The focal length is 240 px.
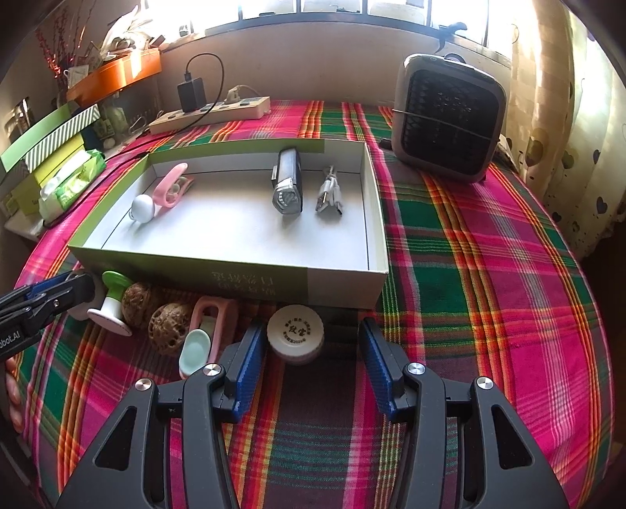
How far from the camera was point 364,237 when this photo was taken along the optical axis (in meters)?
0.167

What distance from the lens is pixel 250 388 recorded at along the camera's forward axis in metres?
0.082

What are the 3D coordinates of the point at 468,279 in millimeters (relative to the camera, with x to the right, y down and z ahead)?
(113, 12, 146)

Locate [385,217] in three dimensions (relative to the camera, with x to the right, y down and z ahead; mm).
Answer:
(60, -36, 185)

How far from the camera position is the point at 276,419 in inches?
3.83

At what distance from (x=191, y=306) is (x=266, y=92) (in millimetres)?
535

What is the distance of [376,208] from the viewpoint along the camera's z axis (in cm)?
14.2

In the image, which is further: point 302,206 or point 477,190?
point 477,190

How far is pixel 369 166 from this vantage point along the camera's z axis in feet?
0.562

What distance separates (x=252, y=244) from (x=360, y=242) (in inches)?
2.94

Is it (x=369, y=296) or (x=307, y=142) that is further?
(x=307, y=142)

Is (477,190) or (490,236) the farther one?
(477,190)

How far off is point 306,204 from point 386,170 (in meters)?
0.107

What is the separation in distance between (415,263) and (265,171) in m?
0.164

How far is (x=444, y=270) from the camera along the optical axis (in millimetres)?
151

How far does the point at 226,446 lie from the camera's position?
87 millimetres

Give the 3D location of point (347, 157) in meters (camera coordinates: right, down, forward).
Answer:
(0.034, -0.098, 0.208)

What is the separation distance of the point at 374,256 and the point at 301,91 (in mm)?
487

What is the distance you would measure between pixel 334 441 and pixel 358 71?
582mm

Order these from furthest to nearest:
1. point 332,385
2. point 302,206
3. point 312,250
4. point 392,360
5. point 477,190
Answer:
point 477,190
point 302,206
point 312,250
point 332,385
point 392,360

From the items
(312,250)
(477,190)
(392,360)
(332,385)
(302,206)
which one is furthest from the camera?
(477,190)

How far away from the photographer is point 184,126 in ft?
1.190

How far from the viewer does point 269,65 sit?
40.2 cm
